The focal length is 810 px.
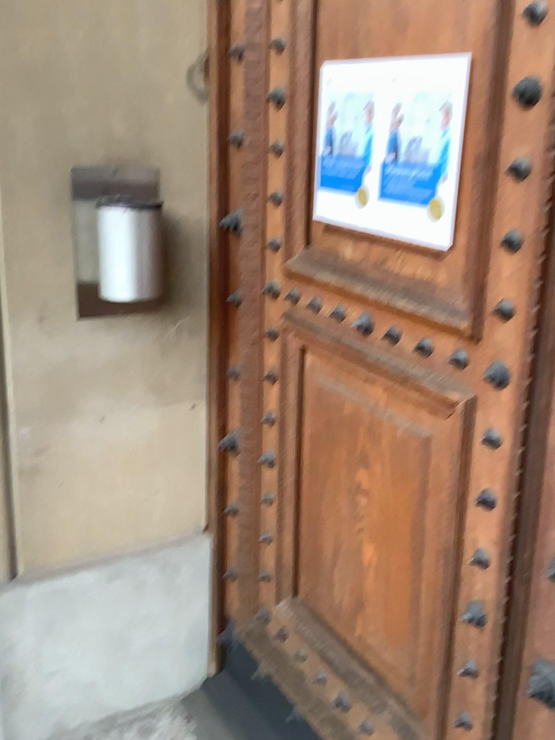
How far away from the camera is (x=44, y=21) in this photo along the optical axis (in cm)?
170

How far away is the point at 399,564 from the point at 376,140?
2.62ft

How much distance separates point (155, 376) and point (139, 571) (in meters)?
0.53

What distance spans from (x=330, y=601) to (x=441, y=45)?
1.18 metres

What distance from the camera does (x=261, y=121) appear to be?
1.76m

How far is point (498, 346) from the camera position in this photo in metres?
1.23

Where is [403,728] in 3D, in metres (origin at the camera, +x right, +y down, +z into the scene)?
(0.25, 0.70, 1.61)

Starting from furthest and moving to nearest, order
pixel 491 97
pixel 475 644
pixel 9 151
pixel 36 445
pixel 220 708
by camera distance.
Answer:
pixel 220 708
pixel 36 445
pixel 9 151
pixel 475 644
pixel 491 97

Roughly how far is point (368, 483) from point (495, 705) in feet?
1.53

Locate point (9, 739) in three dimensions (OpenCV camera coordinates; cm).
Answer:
(-67, 93, 211)

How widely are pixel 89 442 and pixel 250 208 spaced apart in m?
0.70

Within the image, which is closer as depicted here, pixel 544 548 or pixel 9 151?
pixel 544 548

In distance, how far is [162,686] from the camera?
230 cm

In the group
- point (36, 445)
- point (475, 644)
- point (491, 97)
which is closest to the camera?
point (491, 97)

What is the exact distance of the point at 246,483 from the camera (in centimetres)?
204

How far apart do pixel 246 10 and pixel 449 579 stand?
1240mm

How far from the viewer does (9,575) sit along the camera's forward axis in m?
2.02

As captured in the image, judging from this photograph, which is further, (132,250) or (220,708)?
(220,708)

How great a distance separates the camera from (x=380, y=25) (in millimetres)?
1396

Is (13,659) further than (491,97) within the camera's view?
Yes

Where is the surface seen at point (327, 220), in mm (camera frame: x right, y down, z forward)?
(99, -301, 1619)

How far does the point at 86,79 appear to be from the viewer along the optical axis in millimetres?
1778

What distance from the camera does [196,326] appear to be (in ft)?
6.82
